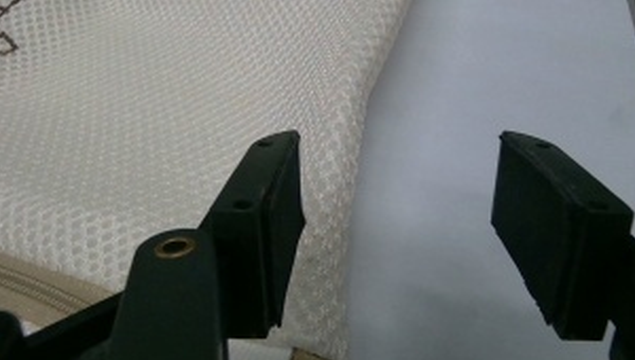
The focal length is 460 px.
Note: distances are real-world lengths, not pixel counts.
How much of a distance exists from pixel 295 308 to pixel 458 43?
13.5 centimetres

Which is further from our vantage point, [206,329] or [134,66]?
[134,66]

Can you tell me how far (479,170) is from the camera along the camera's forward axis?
15.0 cm

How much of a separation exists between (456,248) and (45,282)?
11.5 centimetres

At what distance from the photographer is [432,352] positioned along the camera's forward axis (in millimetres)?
118

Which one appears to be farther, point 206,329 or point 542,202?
point 542,202

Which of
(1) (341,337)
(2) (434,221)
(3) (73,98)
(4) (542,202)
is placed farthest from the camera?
(3) (73,98)

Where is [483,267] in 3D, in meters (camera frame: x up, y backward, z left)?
(-0.025, -0.130, -0.048)

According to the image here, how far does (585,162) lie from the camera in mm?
147

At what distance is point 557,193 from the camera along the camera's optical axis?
7.3 centimetres

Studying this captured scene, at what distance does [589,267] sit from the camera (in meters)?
0.070

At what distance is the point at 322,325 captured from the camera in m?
0.119

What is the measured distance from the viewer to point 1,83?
198 millimetres

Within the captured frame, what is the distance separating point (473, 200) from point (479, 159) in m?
0.017

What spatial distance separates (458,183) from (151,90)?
128mm

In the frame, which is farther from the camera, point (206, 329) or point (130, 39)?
point (130, 39)

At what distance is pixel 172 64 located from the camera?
20.1cm

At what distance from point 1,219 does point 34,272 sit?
0.022 metres

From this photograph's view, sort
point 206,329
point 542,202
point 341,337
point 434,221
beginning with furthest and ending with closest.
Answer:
1. point 434,221
2. point 341,337
3. point 542,202
4. point 206,329

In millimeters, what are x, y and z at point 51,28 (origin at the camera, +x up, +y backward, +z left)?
(70, -217, 121)

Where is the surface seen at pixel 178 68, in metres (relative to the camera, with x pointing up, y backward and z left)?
(0.047, -0.199, 0.058)

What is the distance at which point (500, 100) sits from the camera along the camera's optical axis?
16.9 centimetres

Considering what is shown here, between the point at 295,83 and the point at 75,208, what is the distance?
8.7cm
